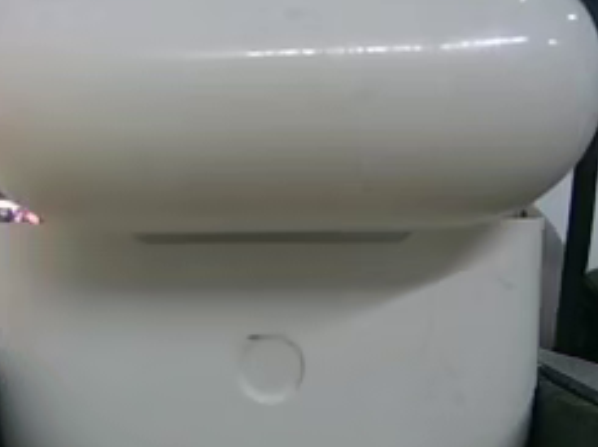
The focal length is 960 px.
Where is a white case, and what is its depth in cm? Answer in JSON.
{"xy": [274, 357], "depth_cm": 8.5}
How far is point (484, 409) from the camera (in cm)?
8.4
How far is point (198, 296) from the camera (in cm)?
8.4
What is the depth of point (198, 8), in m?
0.071
